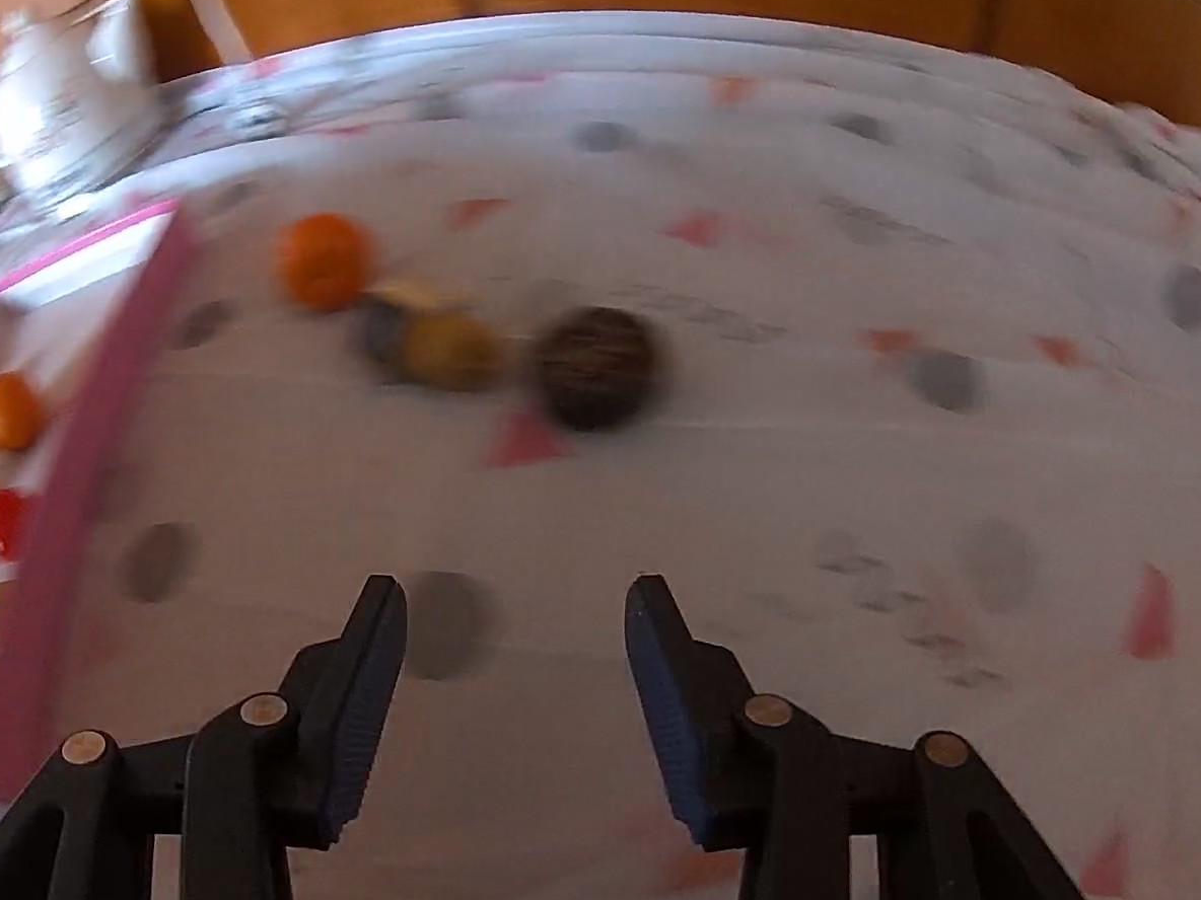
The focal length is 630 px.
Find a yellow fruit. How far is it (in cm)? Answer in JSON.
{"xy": [450, 350], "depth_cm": 19.4}
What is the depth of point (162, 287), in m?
0.266
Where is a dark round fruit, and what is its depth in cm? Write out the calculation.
Position in the image: (598, 366)
Opposite edges: (535, 399), (658, 338)
Size in pixels = sqrt((658 - 535)**2 + (399 - 338)**2) = 137 px
True size ~ 4.2 cm
Distance from the camera = focal length * true size / size in pixels = 630 * 4.2 / 137 = 19.3 cm
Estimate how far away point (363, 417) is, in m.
0.210
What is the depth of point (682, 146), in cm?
28.1
